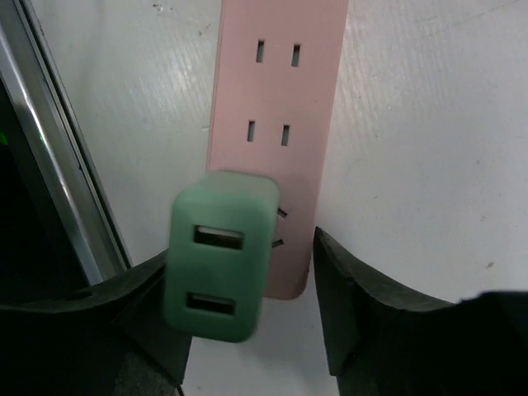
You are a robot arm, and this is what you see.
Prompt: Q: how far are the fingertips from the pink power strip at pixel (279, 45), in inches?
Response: Approximately 3.2 inches.

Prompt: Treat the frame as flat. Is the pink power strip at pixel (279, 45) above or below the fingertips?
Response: Above.

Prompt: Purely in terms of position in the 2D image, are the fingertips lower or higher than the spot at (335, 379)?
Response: Higher.

